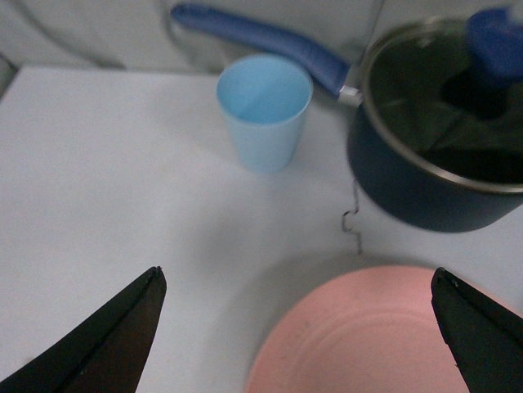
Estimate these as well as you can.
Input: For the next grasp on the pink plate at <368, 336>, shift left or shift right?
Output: Hmm, right.
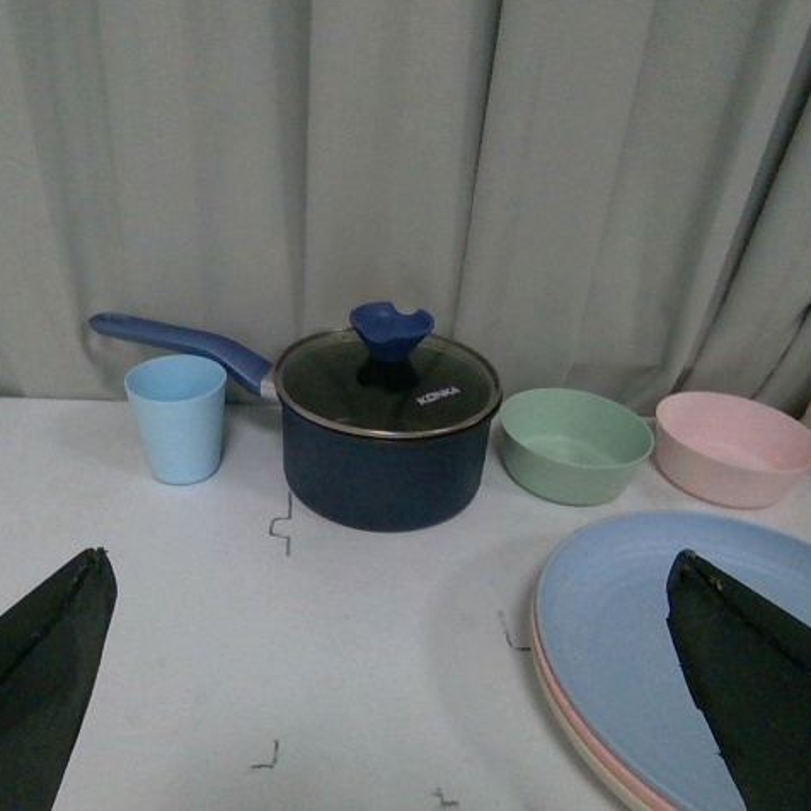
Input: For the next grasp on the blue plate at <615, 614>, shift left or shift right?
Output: Hmm, right.
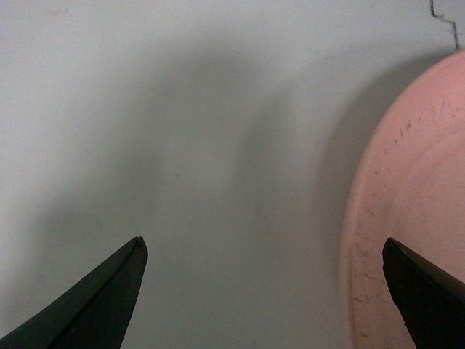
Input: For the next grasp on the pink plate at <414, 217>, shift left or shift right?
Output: Hmm, right.
